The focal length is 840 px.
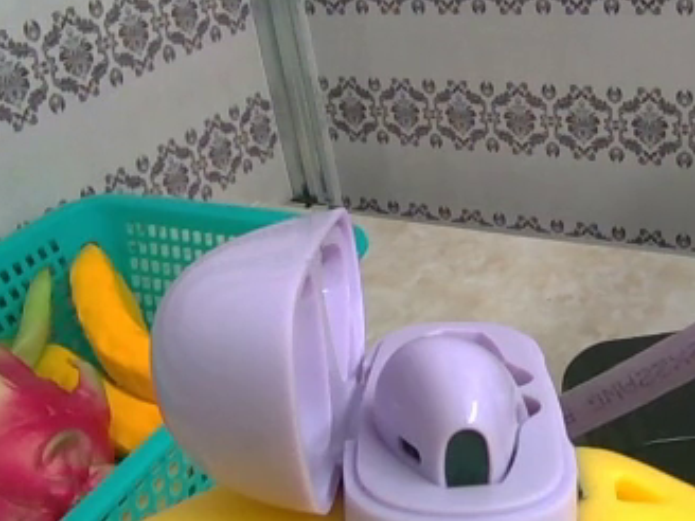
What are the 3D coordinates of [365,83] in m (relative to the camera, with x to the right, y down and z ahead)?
(0.018, -0.174, 0.813)

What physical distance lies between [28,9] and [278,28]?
10.10 inches

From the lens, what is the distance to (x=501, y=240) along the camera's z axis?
0.702 m

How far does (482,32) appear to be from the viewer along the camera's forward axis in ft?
2.349

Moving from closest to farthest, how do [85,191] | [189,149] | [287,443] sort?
[287,443] → [85,191] → [189,149]

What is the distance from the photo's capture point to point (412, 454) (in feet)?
0.229

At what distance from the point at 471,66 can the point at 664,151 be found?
18.8 cm

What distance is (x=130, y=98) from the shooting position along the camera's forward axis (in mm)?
702

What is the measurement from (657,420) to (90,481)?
1.105 feet

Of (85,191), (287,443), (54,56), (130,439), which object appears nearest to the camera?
(287,443)

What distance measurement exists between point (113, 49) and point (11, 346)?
0.245m

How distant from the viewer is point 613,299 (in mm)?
597

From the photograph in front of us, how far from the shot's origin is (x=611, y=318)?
57.6cm

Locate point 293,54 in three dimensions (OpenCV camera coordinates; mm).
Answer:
(-52, -203, 817)

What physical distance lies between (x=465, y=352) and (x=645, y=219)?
2.288 feet

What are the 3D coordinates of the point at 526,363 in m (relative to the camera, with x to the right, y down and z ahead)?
(0.019, 0.011, 0.089)

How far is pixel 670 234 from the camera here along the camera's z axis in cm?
71.5

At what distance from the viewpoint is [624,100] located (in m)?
0.676

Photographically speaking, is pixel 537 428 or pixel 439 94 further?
pixel 439 94

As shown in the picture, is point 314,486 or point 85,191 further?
point 85,191

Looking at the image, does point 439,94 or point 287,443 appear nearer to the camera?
point 287,443

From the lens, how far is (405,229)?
749 mm
